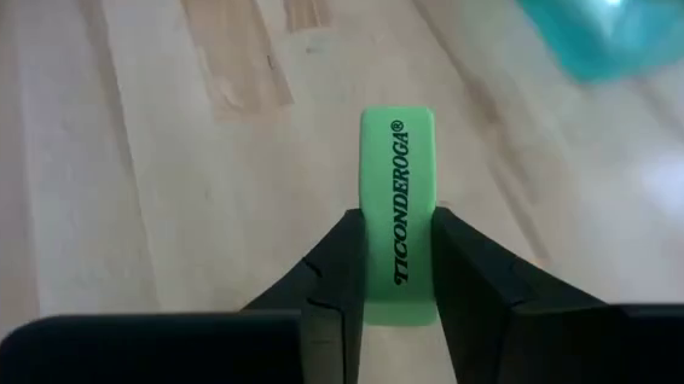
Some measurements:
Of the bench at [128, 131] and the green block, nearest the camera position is the green block.
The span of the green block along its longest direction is 59 mm.
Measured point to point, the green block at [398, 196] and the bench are 167 mm apart.
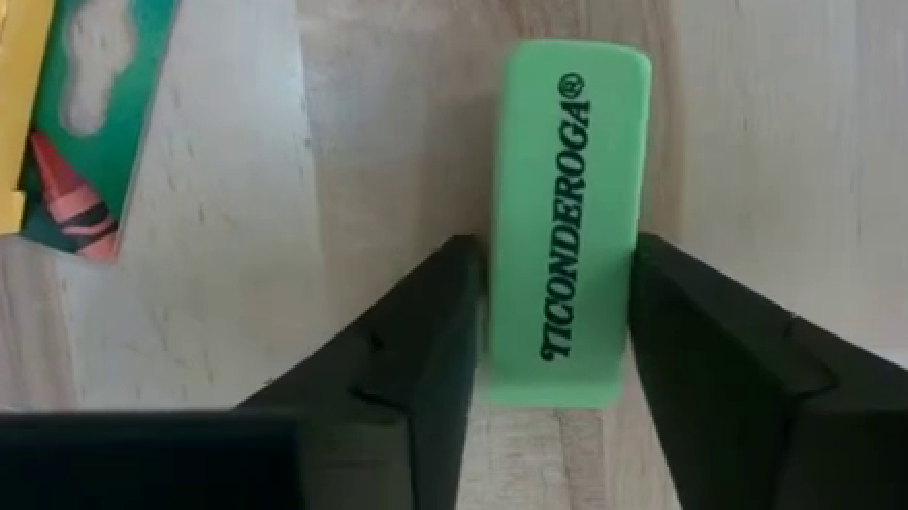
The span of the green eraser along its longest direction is 55 mm.
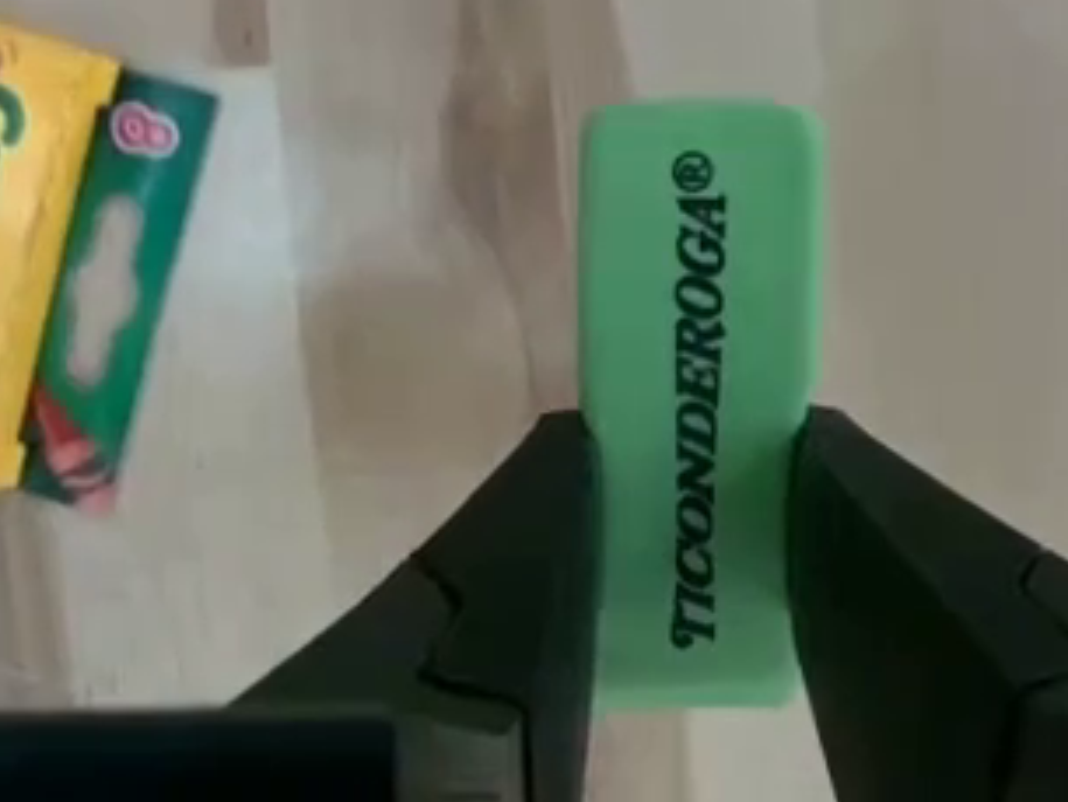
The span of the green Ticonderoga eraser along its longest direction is 54 mm.
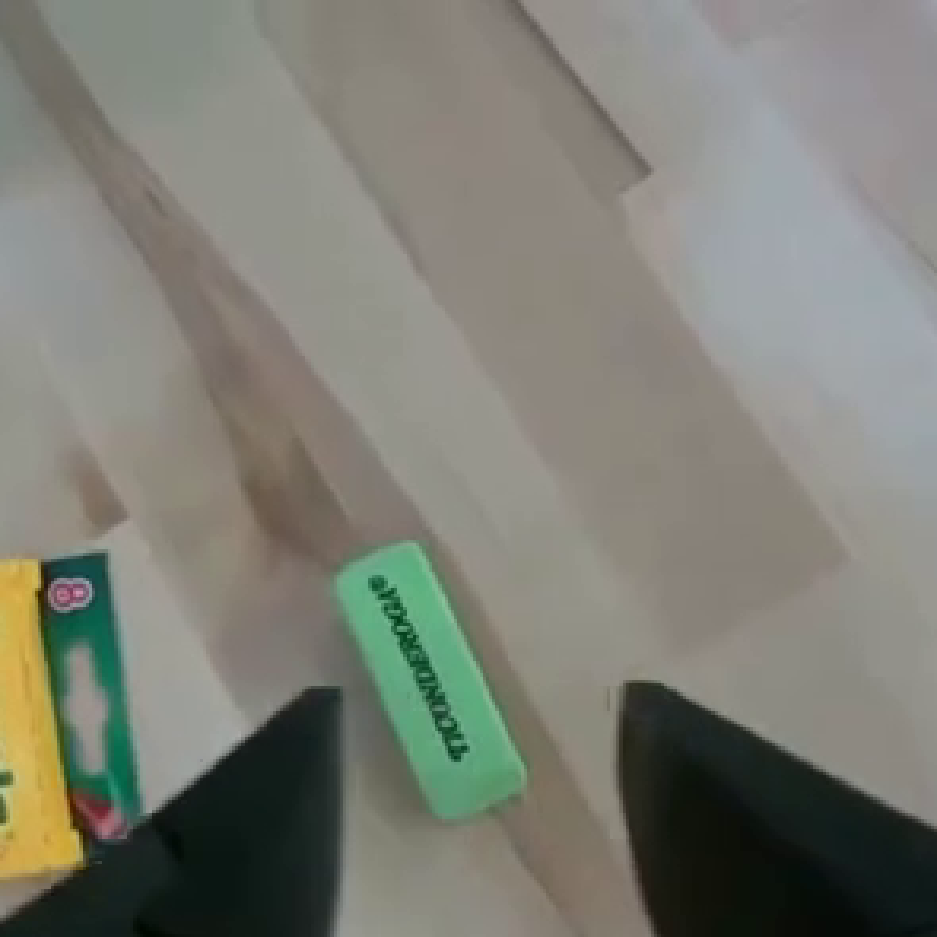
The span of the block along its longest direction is 61 mm.
